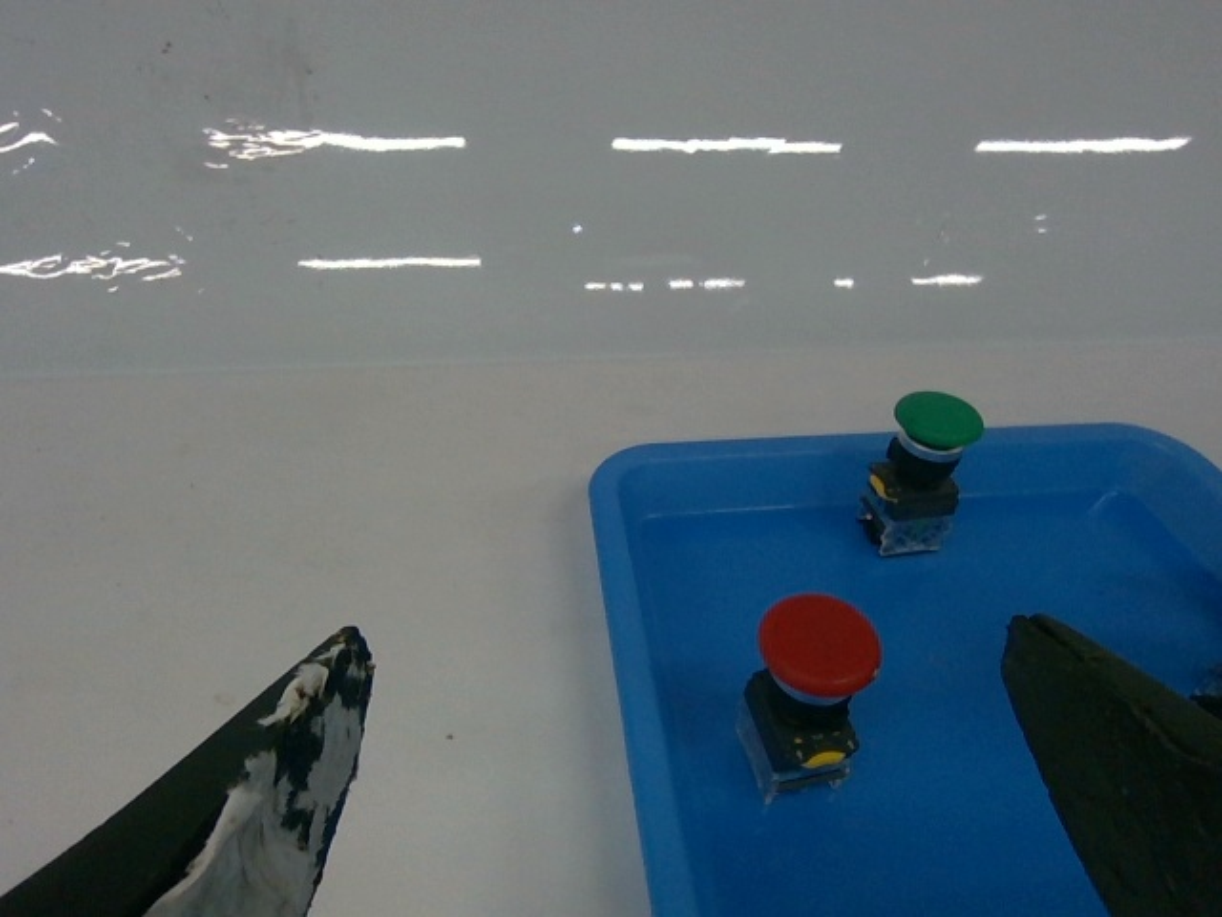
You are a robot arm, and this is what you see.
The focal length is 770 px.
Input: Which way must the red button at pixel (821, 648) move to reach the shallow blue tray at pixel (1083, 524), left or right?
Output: right
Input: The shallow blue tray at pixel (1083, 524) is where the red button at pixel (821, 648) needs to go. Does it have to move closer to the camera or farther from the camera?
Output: farther
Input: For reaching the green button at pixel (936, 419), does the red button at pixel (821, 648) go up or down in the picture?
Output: up
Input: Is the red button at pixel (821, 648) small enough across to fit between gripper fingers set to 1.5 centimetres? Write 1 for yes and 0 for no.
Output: 0
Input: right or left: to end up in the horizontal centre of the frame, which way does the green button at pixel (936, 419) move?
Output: left
